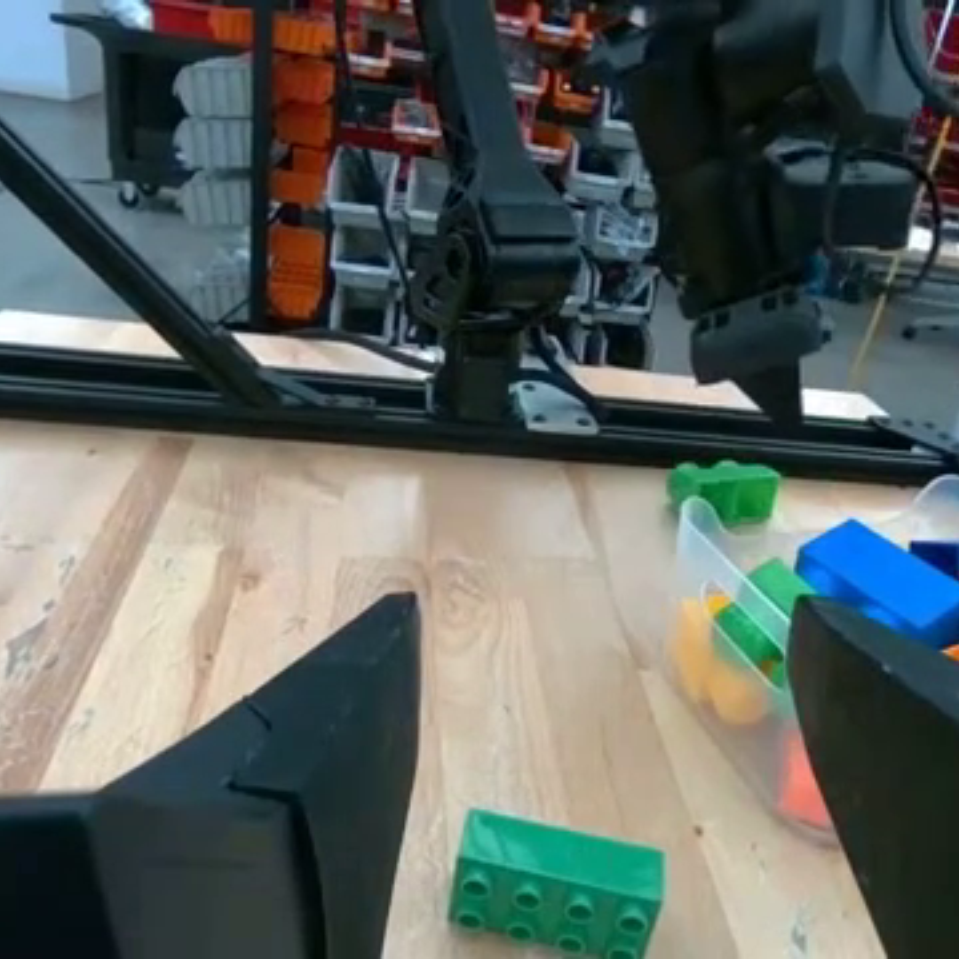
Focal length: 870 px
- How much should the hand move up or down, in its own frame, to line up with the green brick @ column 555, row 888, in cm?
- 15.2 cm down
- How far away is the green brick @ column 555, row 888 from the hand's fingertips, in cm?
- 18.5 cm
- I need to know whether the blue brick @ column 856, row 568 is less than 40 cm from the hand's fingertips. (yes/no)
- Yes
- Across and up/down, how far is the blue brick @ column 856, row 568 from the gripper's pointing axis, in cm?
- 11.7 cm right / 9.5 cm down
